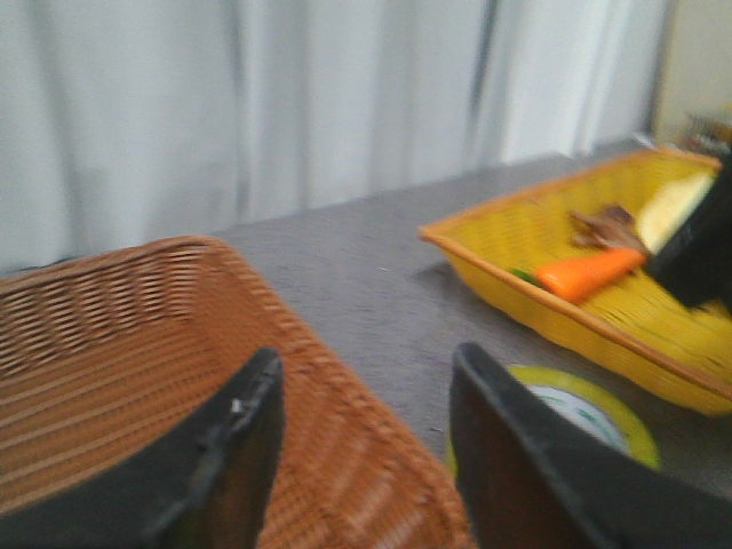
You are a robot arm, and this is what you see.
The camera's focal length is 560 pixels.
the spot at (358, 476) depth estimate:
12 inches.
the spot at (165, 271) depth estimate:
18 inches.
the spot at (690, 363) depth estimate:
17 inches.
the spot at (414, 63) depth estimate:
27 inches.
